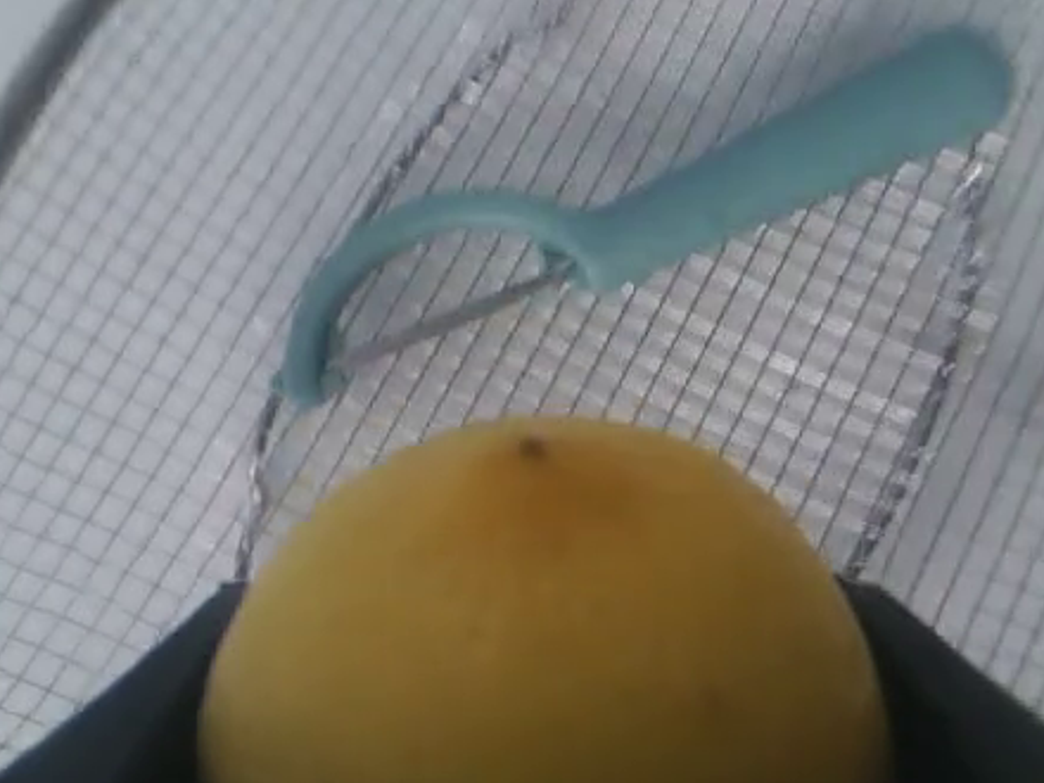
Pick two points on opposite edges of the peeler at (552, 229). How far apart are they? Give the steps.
Physical size ≈ 15.5 cm
Edges: (290, 329), (1006, 57)
Size in pixels = √((1006 − 290)² + (329 − 57)²) = 766 px
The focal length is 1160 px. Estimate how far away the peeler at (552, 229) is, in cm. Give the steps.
Distance from the camera = focal length × physical size ÷ size in pixels = 1160 × 15.5 ÷ 766 = 23.5 cm
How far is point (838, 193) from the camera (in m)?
0.239
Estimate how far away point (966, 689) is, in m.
0.093
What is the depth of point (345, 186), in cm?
27.0
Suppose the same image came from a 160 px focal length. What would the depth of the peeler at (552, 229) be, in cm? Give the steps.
Distance from the camera = focal length × physical size ÷ size in pixels = 160 × 15.5 ÷ 766 = 3.2 cm
